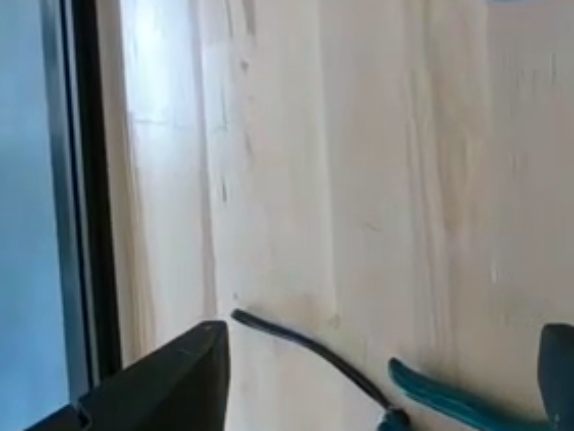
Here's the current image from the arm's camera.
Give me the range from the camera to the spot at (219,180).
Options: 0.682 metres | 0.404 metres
0.404 metres
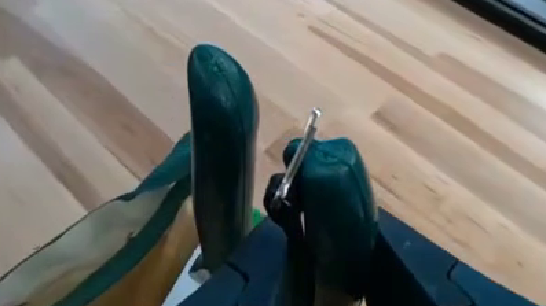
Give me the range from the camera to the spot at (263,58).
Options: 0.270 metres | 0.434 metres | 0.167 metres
0.434 metres
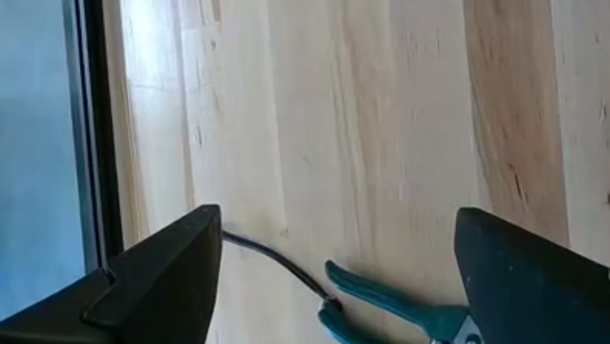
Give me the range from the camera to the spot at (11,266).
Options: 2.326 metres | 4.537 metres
2.326 metres
